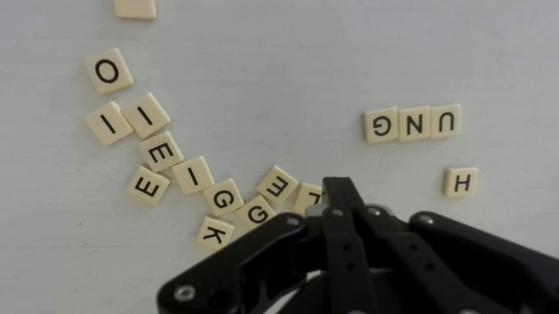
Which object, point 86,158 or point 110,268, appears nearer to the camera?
point 86,158

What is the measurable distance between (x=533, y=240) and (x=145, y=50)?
0.28 meters

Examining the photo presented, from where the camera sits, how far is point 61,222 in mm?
188

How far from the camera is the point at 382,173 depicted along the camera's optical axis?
199 mm

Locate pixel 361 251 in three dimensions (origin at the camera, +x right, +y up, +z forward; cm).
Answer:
(2.4, -2.8, 9.6)

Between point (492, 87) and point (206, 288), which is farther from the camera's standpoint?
point (492, 87)

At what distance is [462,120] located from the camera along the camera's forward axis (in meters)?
0.19

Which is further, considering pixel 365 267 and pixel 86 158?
pixel 86 158

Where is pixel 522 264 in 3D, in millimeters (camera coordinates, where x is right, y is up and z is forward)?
(72, -31, 95)

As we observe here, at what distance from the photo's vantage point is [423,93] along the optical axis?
7.32 inches

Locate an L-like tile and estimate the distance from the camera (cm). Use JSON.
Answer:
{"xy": [308, 197], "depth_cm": 19.6}

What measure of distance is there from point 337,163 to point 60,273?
0.601 feet

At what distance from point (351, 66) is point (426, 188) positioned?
0.303ft

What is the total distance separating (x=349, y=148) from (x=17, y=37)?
0.18 metres

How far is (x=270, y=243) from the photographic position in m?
0.11

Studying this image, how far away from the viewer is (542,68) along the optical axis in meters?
0.19

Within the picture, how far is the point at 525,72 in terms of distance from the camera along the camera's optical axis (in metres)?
0.19

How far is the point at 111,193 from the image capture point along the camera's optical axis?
185 mm
